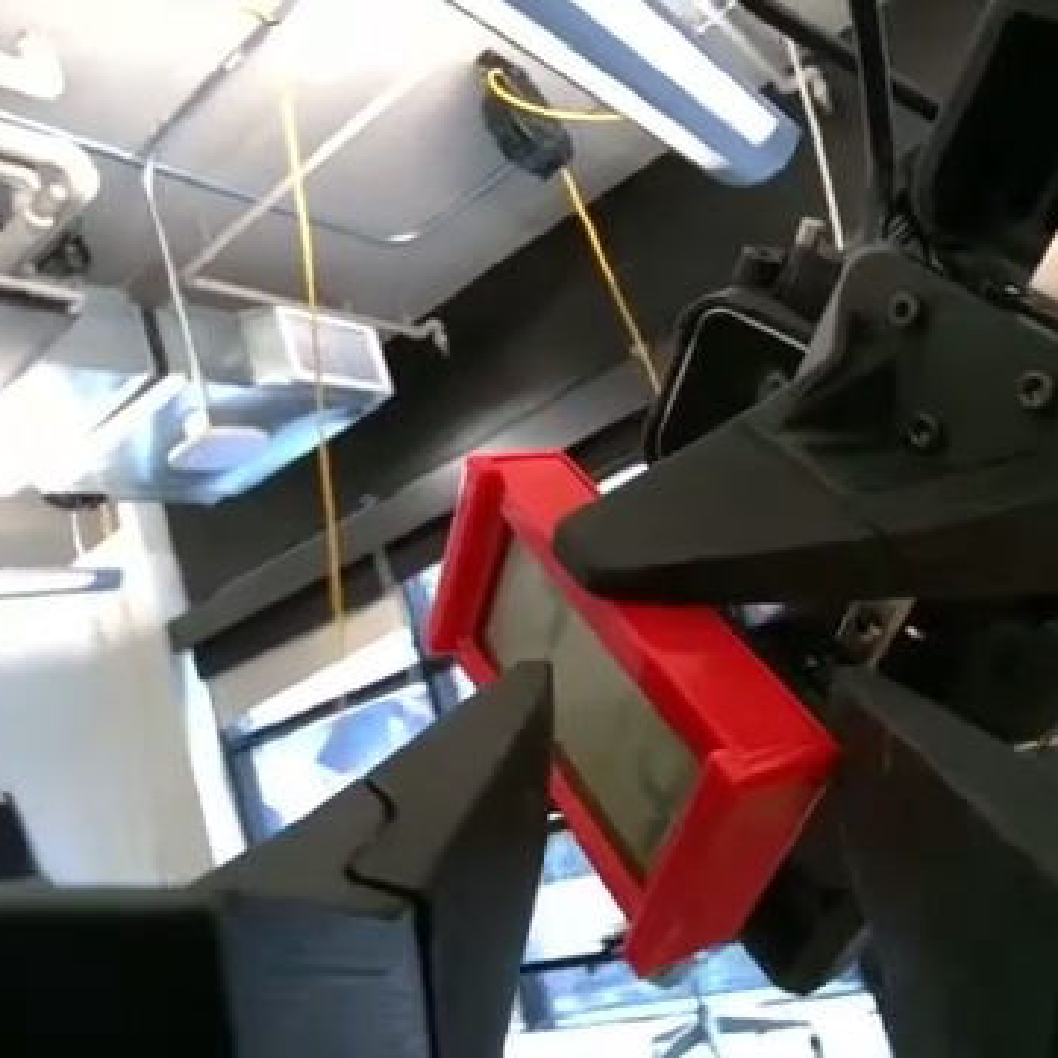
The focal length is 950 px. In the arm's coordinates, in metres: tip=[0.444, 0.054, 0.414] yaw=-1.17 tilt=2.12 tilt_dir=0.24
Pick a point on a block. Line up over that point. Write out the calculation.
Block: at (636, 721)
Where the gripper would land: (687, 704)
Error right in the image: about -0.006 m
Error up in the image: about 0.004 m
Image right, in the arm's axes = (cos(yaw), sin(yaw)) = (cos(-1.17), sin(-1.17)) = (0.390, -0.921)
Image up, in the arm's axes = (-sin(yaw), cos(yaw)) = (0.921, 0.390)
Move = error right * image right + error up * image up = -0.006 * (0.390, -0.921) + 0.004 * (0.921, 0.390) = (0.001, 0.007) m
Goal = tip + move = (0.444, 0.054) + (0.001, 0.007) = (0.445, 0.061) m
Length of the move = sqrt(0.001^2 + 0.007^2) = 0.007 m
Lined up before the move (within 0.02 m)? 0.007 < 0.02, so yes
